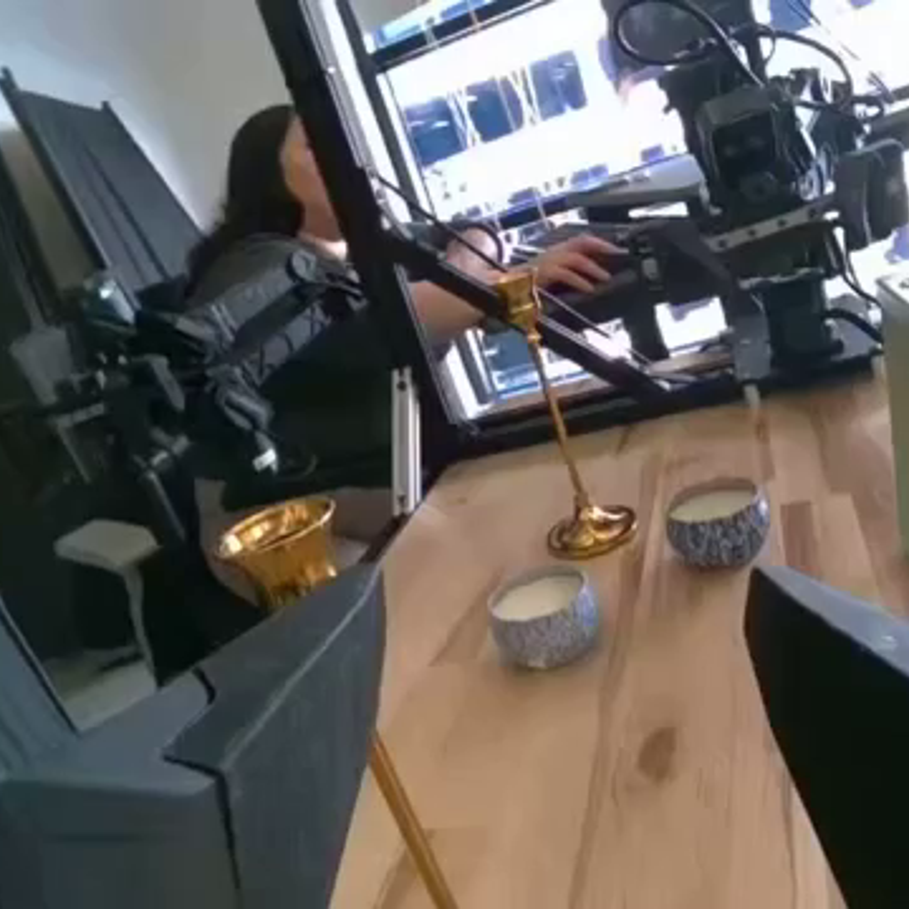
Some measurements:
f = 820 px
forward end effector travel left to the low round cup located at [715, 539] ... 33.2 centimetres
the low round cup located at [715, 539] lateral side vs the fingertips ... right
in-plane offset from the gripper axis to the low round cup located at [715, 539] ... right: 11.1 centimetres, down: 15.6 centimetres
